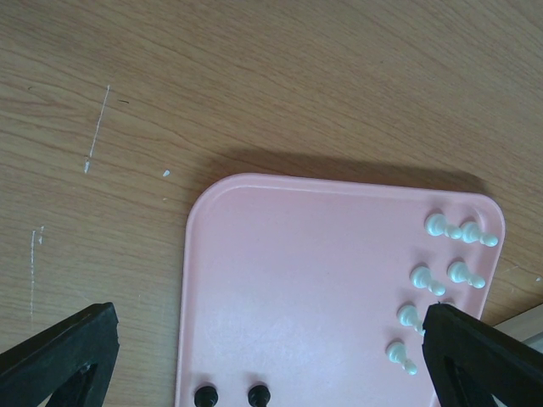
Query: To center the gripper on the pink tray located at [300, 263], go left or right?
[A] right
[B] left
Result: A
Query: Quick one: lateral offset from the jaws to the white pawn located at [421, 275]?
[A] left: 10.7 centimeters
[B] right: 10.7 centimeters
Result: B
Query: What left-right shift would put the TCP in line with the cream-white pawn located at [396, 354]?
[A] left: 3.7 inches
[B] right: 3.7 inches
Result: B
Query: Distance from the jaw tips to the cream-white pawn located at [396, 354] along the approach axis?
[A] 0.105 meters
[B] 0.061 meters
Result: A
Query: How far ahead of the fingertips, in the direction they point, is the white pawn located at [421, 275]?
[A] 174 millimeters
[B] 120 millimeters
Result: B
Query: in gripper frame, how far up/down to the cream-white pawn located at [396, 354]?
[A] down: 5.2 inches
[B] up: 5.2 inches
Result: A
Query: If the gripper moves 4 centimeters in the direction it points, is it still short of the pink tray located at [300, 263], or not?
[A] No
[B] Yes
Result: B
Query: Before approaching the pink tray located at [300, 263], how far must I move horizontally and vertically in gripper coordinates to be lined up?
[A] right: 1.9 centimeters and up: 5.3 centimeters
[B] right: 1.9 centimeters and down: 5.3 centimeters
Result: B
